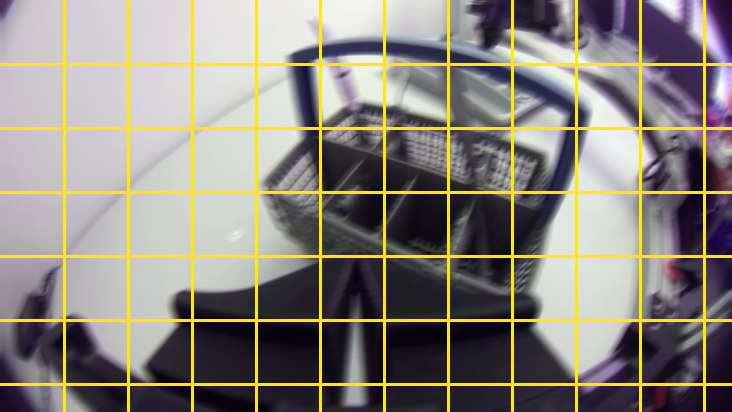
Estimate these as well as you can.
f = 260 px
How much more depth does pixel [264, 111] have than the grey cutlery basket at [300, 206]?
about 37.1 centimetres
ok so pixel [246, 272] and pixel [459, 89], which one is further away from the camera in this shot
pixel [246, 272]
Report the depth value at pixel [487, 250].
about 21.4 centimetres
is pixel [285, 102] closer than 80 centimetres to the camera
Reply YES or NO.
YES
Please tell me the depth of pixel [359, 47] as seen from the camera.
about 14.4 centimetres
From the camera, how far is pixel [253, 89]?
about 64.0 centimetres
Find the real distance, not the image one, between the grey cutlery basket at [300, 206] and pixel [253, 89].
about 58.4 centimetres
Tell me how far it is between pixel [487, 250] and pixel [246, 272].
about 27.0 centimetres
